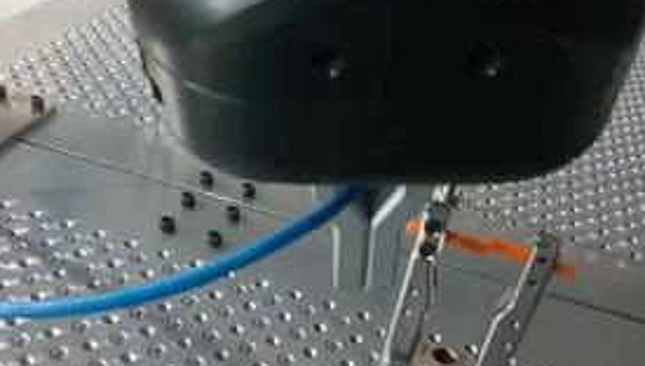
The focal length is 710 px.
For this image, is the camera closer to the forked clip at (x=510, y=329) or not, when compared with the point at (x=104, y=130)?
Yes

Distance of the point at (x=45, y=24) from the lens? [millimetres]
648 millimetres

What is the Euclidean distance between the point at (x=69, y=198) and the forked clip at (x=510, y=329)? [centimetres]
32.1 centimetres

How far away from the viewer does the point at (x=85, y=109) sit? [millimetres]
530 millimetres

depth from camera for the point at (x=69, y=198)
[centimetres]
43.4 centimetres

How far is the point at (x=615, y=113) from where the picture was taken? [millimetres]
687 millimetres

